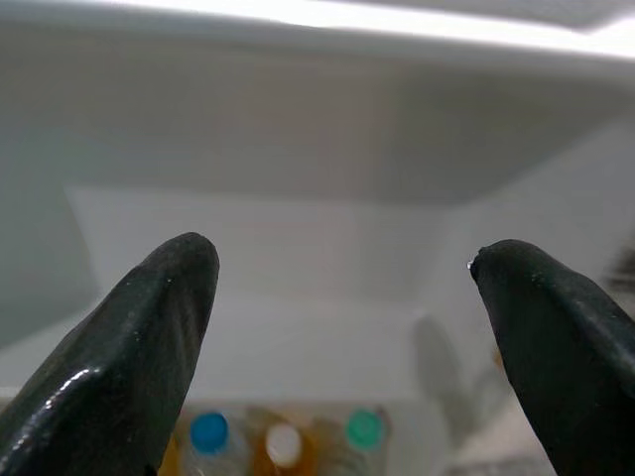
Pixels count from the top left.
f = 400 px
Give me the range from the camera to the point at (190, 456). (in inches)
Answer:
Estimated at 13.1 in.
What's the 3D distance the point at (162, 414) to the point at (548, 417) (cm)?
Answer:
Roughly 6.9 cm in a straight line.
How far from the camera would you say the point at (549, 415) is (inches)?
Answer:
Looks like 2.8 in.
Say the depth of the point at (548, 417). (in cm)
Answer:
About 7.2 cm from the camera.
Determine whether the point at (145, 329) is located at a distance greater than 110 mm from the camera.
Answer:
No
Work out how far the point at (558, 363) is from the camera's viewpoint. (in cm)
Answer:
That's 6.9 cm.
